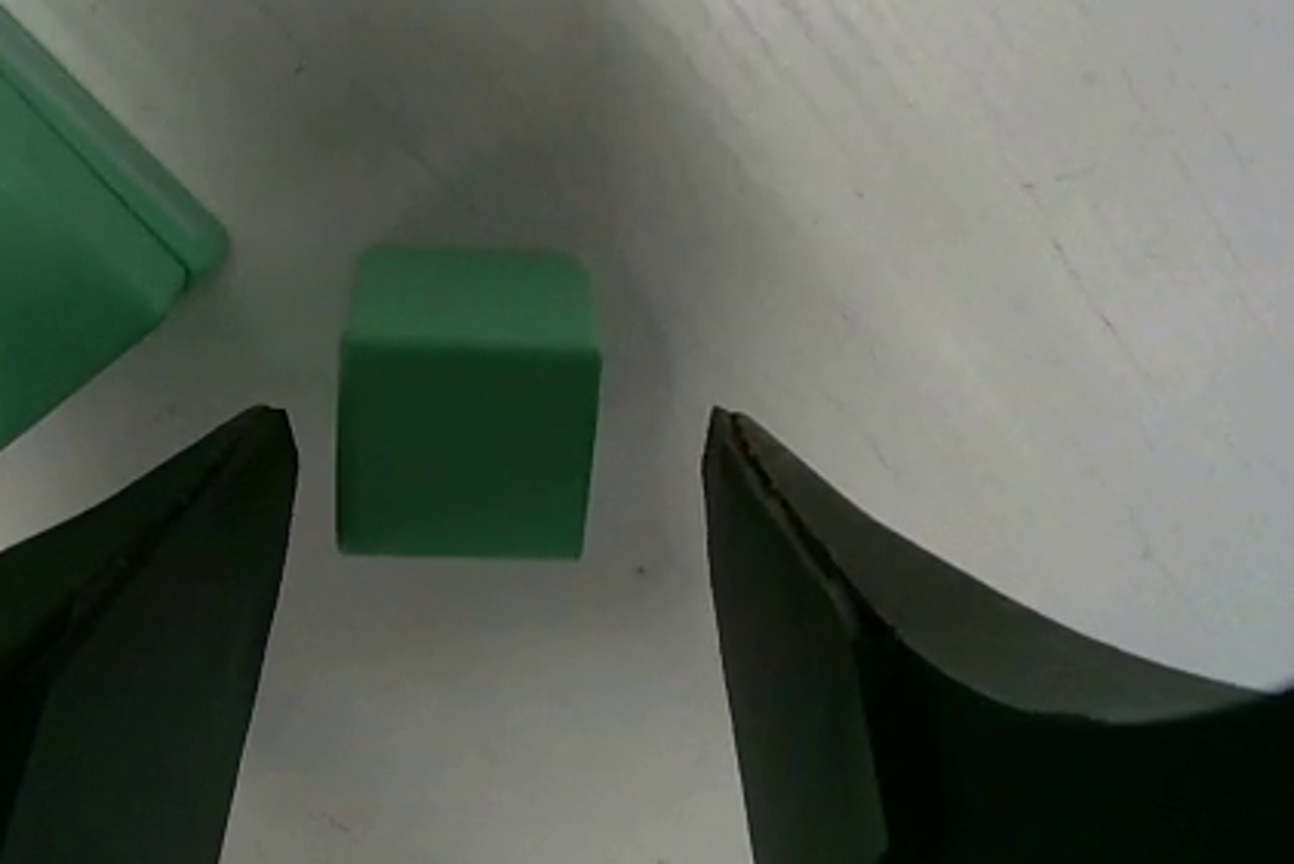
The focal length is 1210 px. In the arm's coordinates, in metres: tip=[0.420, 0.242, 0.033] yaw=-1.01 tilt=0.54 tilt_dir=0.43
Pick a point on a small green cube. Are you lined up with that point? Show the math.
Small green cube: pixel (468, 410)
Going straight down, the gripper lands at: (497, 438)
Gap right in the image ≈ -0.004 m
Gap up in the image ≈ 0.008 m
Image right, in the arm's axes = (cos(yaw), sin(yaw)) = (cos(-1.01), sin(-1.01)) = (0.532, -0.847)
Image up, in the arm's axes = (-sin(yaw), cos(yaw)) = (0.847, 0.532)
Move = gap right · image right + gap up · image up = -0.004 · (0.532, -0.847) + 0.008 · (0.847, 0.532) = (0.005, 0.008) m
Goal = tip + move = (0.420, 0.242) + (0.005, 0.008) = (0.425, 0.250) m
Length of the move = √(0.005² + 0.008²) = 0.009 m
Lined up (within 0.02 m)? 0.009 < 0.02, so yes
